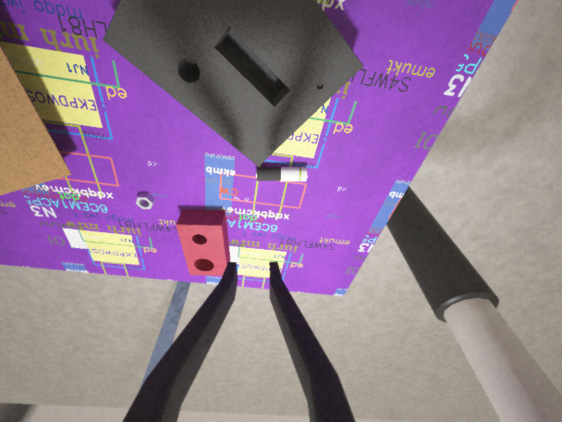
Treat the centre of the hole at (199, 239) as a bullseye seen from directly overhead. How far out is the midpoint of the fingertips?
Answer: 10.8 centimetres
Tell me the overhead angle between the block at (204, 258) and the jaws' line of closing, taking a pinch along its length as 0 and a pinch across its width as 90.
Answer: 88°
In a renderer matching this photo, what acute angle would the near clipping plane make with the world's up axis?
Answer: 50°
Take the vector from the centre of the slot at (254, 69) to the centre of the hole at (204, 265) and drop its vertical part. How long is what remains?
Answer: 23.1 centimetres
